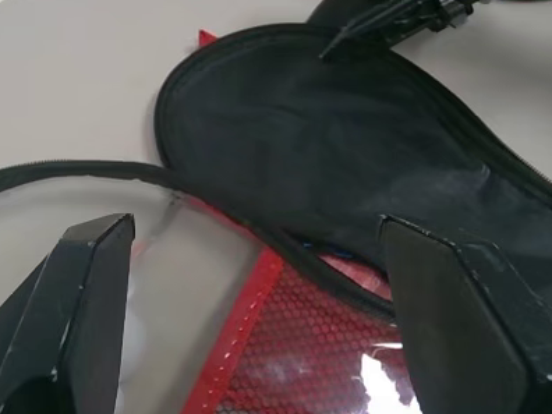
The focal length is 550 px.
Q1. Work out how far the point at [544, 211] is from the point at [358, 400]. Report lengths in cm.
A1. 13.6

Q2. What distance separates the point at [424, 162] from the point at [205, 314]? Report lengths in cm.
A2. 14.4

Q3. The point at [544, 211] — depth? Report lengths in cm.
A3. 28.1

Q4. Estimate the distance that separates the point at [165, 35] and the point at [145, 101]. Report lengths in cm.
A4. 7.5

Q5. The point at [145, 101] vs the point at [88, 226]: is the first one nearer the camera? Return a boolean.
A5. False

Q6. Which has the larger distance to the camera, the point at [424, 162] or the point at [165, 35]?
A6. point at [165, 35]

